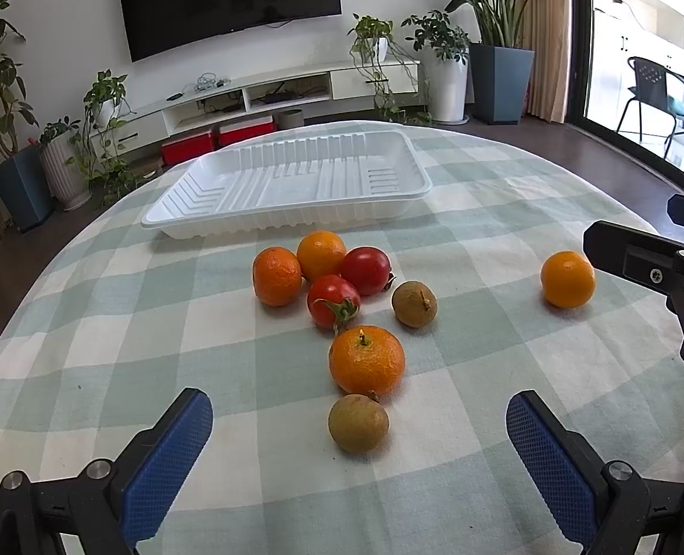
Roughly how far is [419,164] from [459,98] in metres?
2.042

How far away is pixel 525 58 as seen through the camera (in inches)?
68.63

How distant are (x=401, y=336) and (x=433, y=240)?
0.102 meters

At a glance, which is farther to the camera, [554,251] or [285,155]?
[285,155]

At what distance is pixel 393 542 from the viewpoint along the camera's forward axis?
4.66 inches

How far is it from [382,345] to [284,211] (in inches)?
6.42

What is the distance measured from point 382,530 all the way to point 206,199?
381 mm

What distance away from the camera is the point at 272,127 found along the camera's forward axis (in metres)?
2.036

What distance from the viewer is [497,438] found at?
15.1 centimetres

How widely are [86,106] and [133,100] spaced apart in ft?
1.120

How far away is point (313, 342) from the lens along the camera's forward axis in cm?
21.5

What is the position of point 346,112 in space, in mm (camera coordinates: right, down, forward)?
(18, -1123, 2260)

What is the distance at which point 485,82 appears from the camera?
191.7 cm

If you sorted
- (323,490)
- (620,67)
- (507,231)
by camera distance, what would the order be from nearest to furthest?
(323,490)
(507,231)
(620,67)

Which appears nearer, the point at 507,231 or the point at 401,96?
the point at 507,231

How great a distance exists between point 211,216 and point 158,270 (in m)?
0.069

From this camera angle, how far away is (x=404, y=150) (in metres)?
0.393

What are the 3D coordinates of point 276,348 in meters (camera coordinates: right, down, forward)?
(-0.040, 0.043, 0.215)

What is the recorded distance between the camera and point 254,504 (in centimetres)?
13.8

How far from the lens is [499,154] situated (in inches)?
16.97

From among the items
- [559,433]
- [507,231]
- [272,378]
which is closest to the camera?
[559,433]

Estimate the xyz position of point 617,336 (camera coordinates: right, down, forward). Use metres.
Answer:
(0.181, 0.037, 0.183)

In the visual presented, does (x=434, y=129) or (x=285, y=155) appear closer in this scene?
(x=285, y=155)
